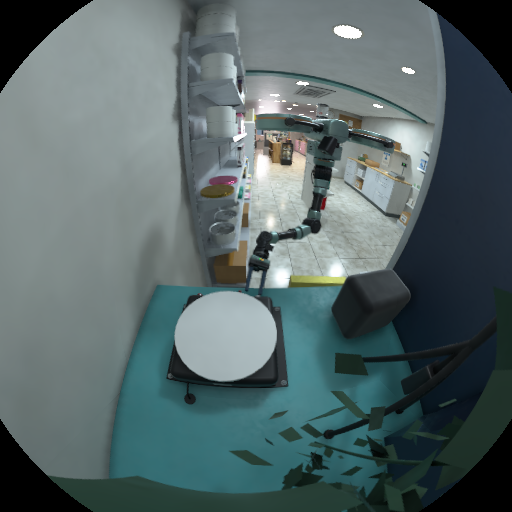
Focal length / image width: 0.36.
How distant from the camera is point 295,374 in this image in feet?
1.525

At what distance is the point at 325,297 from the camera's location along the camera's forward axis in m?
0.700

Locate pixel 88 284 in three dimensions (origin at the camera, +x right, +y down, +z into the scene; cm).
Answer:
(-43.6, 7.4, 33.1)

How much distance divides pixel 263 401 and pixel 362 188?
5225 mm

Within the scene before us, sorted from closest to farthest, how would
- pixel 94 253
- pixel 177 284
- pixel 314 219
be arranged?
pixel 94 253, pixel 314 219, pixel 177 284

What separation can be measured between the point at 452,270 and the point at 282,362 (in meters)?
0.598

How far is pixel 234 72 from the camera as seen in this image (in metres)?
0.799

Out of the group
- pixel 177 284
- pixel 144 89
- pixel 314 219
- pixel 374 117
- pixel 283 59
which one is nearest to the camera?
pixel 144 89

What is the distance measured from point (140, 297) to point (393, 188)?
442.3cm

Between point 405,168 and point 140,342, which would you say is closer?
point 140,342

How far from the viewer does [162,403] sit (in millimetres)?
363

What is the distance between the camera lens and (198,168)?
1.141 metres

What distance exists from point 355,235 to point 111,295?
305.6 centimetres

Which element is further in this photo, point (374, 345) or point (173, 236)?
point (173, 236)

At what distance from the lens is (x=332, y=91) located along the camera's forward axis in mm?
2302

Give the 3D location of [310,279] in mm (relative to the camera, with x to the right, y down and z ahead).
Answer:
(317, 137, 1026)

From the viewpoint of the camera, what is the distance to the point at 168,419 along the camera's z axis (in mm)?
327

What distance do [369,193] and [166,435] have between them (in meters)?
5.195

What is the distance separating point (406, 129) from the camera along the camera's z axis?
2.502 m

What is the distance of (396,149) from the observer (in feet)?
9.629

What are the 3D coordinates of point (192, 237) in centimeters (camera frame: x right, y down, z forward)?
(-45.4, -13.2, 124.9)

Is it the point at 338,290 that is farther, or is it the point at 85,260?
the point at 338,290

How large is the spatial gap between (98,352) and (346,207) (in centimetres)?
422.2
